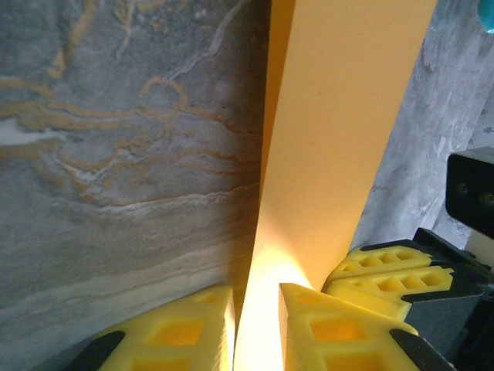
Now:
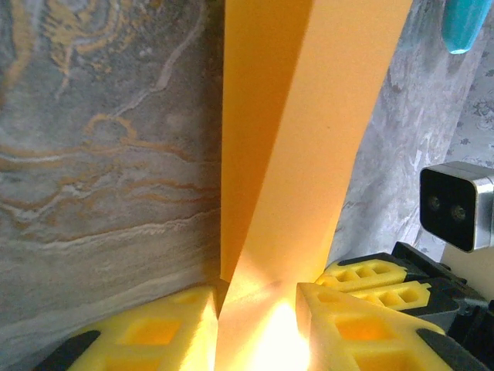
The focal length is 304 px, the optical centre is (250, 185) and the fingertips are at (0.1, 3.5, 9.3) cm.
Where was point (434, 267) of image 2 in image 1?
[458, 254]
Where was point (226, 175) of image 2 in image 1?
[263, 150]
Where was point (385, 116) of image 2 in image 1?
[415, 98]
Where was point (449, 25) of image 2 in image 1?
[489, 2]
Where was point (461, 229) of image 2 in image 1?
[489, 215]
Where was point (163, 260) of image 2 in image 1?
[204, 232]
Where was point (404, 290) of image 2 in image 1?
[426, 274]
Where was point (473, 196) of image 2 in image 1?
out of view
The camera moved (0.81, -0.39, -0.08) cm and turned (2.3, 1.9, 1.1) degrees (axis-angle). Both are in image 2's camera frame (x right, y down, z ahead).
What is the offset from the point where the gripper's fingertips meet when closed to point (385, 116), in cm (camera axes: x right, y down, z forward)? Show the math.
Same point in image 1: (415, 98)
Lens distortion: small
With the camera's turn undone = (415, 98) rotated by (-2.3, -1.9, -1.1) degrees = (399, 109)
Parallax in x = 399 − 385 = 14 px
Pixels from centre = 399 − 250 = 149 px
Depth = (focal length × move right − pixels from centre × move ahead) / parallax = (304 × 0.81 − 149 × (-0.08)) / 14 = (246.24 − (-11.92)) / 14 = 258.16 / 14 = 18.4 cm
Right of the camera = (x − centre x) × depth / focal length = (385 − 250) × 18.4 / 304 = 8.2 cm
Down from the camera = (y − centre y) × depth / focal length = (116 − 185) × 18.4 / 304 = -4.2 cm
From the fingertips = (right, down, depth) − fingertips = (8.2, -4.2, 18.4) − (0.1, 3.5, 9.3) = (8.1, -7.7, 9.1) cm
Is that point where the fingertips would close? no
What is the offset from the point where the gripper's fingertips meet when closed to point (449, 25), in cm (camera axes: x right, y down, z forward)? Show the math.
Same point in image 1: (489, 2)
Lens distortion: small, but the parallax is too slight for a reliable depth
Depth ≈ 18.5 cm
Right of the camera ≈ 12.3 cm
Down from the camera ≈ -9.9 cm
From the fingertips = (right, down, depth) − fingertips = (12.3, -9.9, 18.5) − (0.1, 3.5, 9.3) = (12.2, -13.4, 9.2) cm
Is that point where the fingertips would close? no
